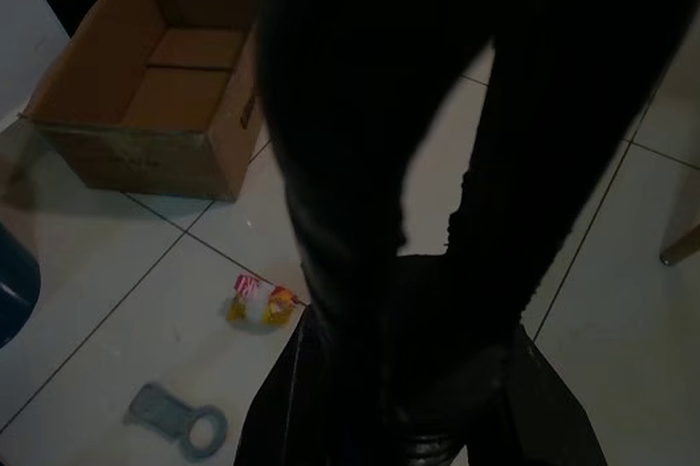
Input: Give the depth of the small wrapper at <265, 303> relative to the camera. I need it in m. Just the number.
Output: 0.772
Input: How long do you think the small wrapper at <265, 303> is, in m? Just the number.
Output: 0.087
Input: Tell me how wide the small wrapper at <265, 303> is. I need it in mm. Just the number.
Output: 57
